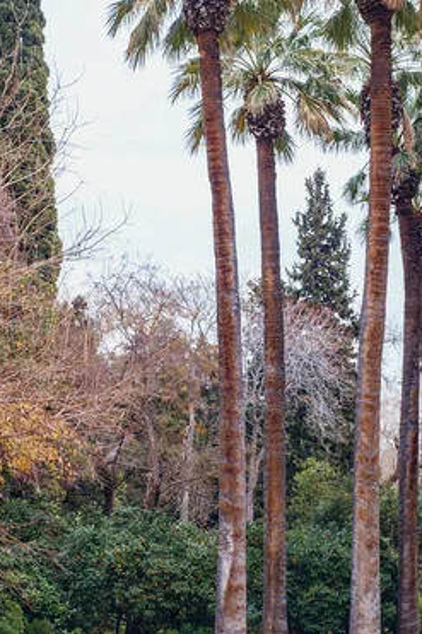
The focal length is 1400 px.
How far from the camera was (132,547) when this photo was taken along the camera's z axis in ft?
111

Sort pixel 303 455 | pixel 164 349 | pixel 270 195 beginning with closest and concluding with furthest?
pixel 270 195
pixel 164 349
pixel 303 455

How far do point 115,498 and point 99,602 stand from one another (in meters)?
14.0

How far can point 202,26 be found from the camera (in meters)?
26.4

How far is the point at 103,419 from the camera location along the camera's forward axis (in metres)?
34.3

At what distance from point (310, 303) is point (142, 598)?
27.4 m

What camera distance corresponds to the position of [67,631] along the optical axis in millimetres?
33643

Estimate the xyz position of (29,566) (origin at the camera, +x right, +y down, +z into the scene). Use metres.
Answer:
(-4.35, 5.99, 33.49)

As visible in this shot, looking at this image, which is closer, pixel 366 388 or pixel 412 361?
pixel 366 388

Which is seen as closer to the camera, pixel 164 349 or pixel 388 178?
pixel 388 178

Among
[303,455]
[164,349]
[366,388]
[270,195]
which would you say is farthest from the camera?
[303,455]

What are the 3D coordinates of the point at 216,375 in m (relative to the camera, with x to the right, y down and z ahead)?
(0.18, 1.99, 47.84)

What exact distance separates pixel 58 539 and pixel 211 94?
13.2m

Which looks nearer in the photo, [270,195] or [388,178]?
[388,178]

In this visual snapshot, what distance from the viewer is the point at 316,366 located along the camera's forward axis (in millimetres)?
51292

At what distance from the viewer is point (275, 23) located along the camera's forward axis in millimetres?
29587

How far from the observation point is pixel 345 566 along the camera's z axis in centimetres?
3382

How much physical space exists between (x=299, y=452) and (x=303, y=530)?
57.3ft

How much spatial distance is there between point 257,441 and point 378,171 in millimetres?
26442

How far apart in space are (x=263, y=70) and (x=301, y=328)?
875 inches

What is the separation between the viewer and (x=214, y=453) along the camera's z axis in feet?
155

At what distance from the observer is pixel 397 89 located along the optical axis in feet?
98.2

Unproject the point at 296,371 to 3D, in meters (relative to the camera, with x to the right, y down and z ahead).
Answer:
(3.09, 1.98, 50.63)
